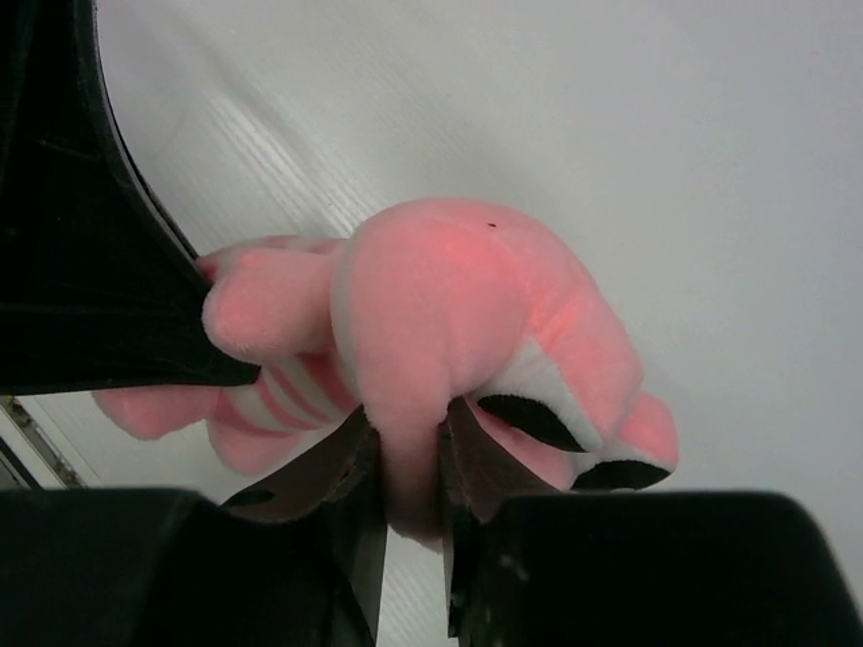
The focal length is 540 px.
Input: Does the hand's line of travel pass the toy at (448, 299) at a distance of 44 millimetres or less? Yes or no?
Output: yes
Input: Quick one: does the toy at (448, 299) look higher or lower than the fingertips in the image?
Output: higher
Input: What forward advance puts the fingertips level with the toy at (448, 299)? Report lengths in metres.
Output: 0.009 metres
